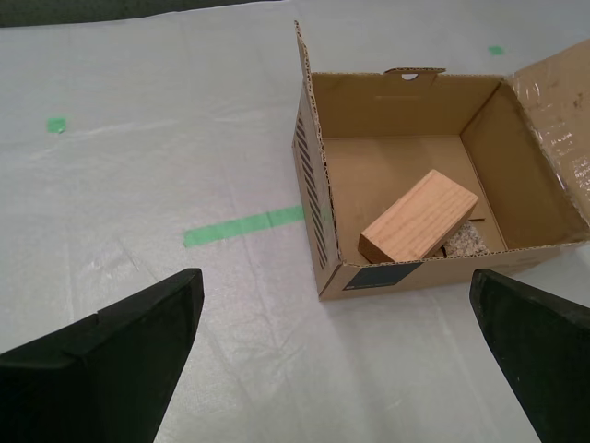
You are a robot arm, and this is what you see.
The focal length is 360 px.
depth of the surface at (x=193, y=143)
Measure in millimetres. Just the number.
385
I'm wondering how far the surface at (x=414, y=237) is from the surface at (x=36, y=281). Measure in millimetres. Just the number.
326
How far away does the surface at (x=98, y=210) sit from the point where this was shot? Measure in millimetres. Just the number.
338
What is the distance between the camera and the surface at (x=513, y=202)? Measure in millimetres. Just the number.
363
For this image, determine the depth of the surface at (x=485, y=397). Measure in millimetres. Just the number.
306
